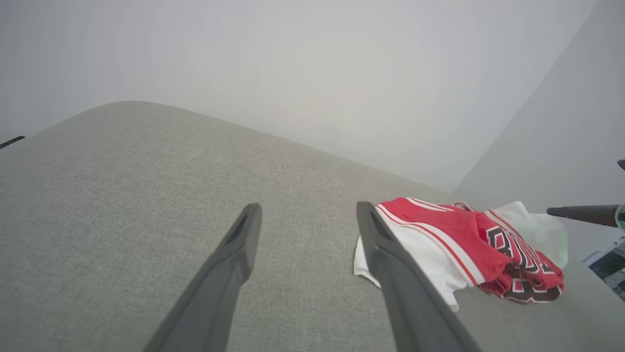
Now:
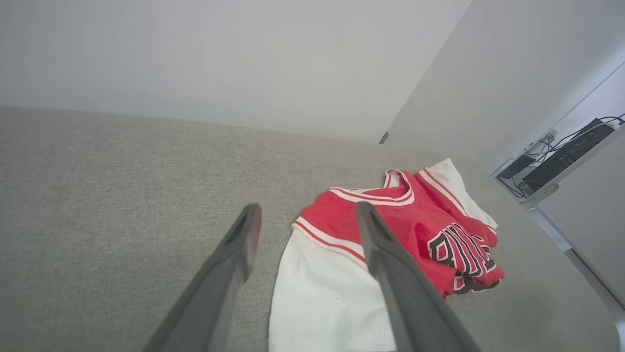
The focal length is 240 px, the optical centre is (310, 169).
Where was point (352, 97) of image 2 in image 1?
[425, 150]
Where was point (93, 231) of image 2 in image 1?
[251, 172]
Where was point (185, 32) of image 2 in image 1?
[307, 84]
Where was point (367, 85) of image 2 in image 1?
[440, 141]
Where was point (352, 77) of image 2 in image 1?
[427, 133]
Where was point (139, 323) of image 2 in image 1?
[275, 222]
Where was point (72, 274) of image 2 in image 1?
[240, 188]
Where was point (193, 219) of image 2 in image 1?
[307, 184]
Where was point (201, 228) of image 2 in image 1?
[313, 190]
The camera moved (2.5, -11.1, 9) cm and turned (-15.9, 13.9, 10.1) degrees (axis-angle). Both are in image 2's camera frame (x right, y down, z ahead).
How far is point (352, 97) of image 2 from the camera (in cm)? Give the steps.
Same point in image 1: (425, 150)
Lens distortion: small
With the camera's turn undone = (425, 150) rotated by (15.9, -13.9, -10.1) degrees = (354, 69)
Parallax in y = 69 - 97 = -28 px
Pixels from centre = 69 - 169 = -100 px
Depth = (focal length × move down - pixels from centre × move ahead) / parallax = (240 × (-11.1) - (-100) × 9) / (-28) = (-2664 - (-900)) / (-28) = -1764 / (-28) = 63.0 cm
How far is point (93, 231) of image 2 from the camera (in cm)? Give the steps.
Same point in image 1: (251, 172)
Lens distortion: too large to triangulate
Estimated depth ≈ 19.5 cm
